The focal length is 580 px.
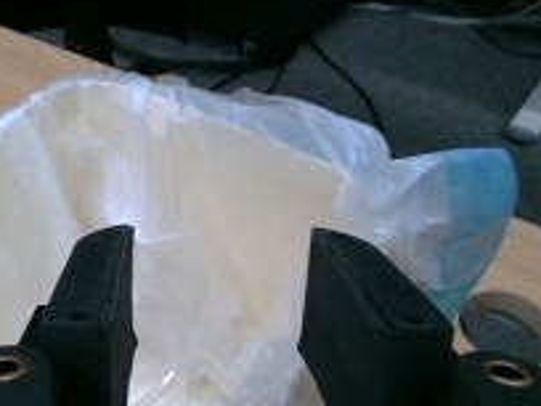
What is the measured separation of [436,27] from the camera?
6.099 ft

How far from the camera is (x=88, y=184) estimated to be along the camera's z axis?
262mm

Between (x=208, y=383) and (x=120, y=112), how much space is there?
136 mm

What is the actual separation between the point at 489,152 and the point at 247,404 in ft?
0.36

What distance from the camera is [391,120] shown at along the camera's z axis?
1538mm

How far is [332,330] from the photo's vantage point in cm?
9.1

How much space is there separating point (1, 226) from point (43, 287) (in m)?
0.04

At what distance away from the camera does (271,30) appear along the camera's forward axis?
5.323 feet

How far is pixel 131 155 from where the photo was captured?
0.25 metres

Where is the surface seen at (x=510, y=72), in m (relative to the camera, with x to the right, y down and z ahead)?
(0.631, -0.346, 1.699)

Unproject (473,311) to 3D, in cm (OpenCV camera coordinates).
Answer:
(11.4, 6.3, 35.0)

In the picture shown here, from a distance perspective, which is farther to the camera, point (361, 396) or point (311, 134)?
point (311, 134)

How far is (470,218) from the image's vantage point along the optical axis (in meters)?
0.19

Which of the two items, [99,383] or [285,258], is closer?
[99,383]

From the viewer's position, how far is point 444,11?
75.71 inches

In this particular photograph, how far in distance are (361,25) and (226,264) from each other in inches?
68.27

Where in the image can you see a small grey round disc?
(507, 322)

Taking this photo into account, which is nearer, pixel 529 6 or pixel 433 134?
pixel 433 134
